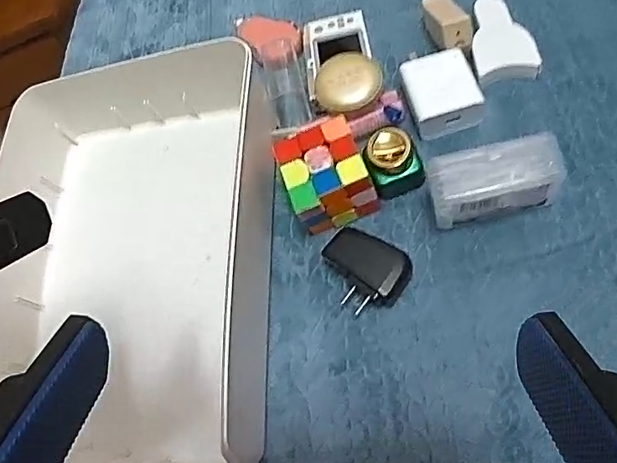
> Which direction, left or right in the image, do you nudge the white charger to move it farther from the colour cube near (327,180)?
right
> Supposing the image were spun a quarter turn four times, would the white charger lie to the left or right of the colour cube near (327,180)?
right
> If you slide a sheet of paper up over the printed photo from its bottom edge, which of the tan block near (446,21) or the black plug adapter gets hidden first?
the black plug adapter
> Is the empty white tray near (147,218) farther from the right or left edge of the photo?
right
